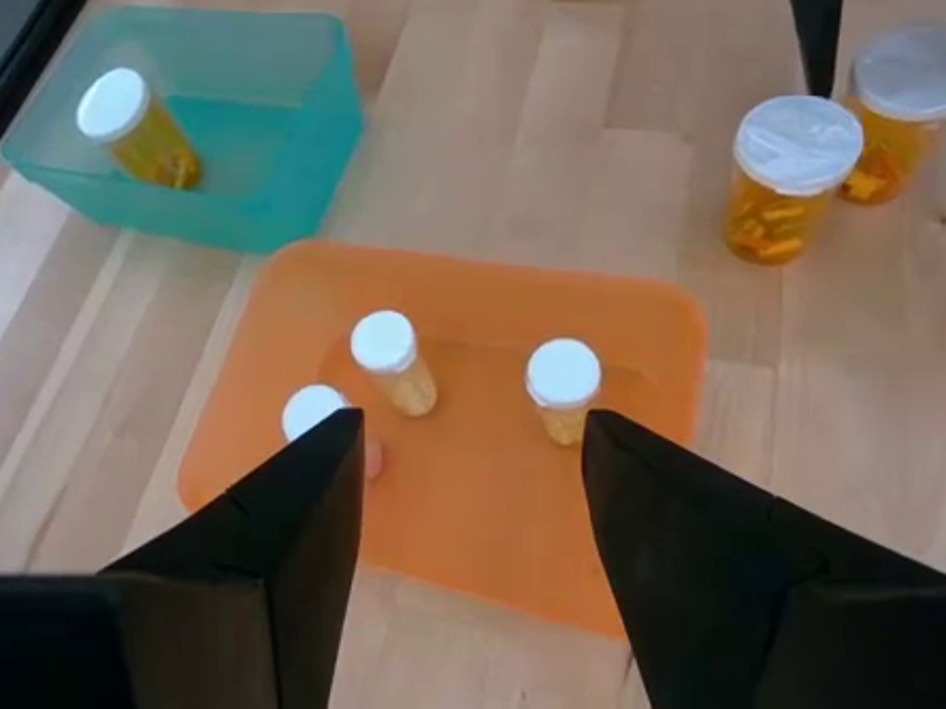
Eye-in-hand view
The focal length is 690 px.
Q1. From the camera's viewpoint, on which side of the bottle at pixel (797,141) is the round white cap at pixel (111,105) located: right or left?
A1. left

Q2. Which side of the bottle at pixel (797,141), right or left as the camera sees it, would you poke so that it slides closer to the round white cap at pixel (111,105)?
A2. right

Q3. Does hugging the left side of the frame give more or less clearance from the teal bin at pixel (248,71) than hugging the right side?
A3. less

